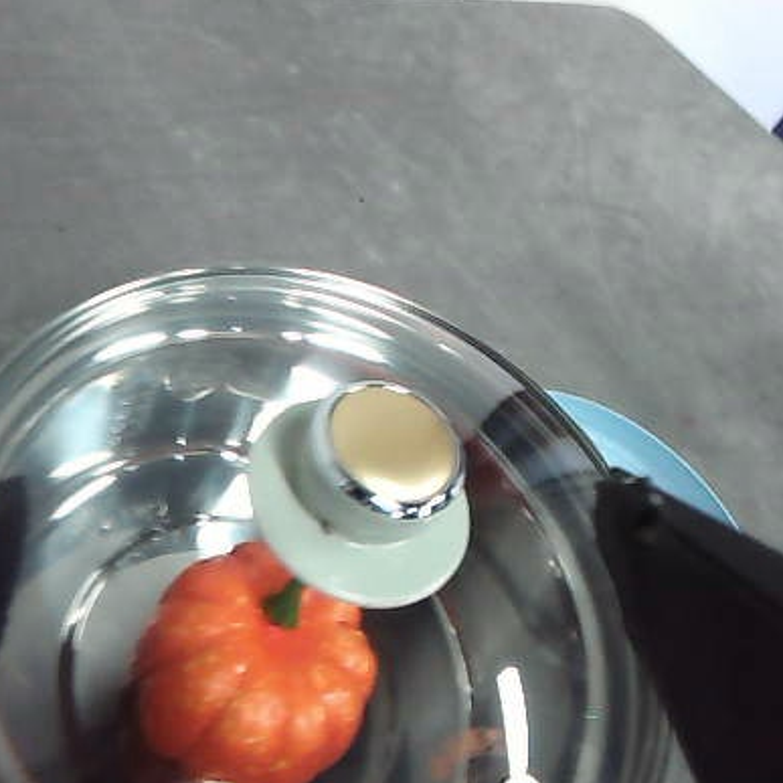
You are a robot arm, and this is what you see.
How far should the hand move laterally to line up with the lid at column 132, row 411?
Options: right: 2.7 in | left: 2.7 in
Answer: left: 2.7 in
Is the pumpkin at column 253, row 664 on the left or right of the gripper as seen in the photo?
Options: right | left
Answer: left
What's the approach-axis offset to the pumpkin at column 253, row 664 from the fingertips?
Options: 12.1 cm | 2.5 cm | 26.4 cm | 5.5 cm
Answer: 12.1 cm
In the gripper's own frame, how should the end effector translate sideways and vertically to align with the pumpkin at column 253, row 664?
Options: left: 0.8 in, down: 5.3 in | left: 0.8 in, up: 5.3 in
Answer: left: 0.8 in, down: 5.3 in
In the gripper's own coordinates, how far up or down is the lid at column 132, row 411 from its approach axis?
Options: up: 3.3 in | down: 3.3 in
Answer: down: 3.3 in
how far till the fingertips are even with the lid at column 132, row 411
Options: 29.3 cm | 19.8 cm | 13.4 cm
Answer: 19.8 cm
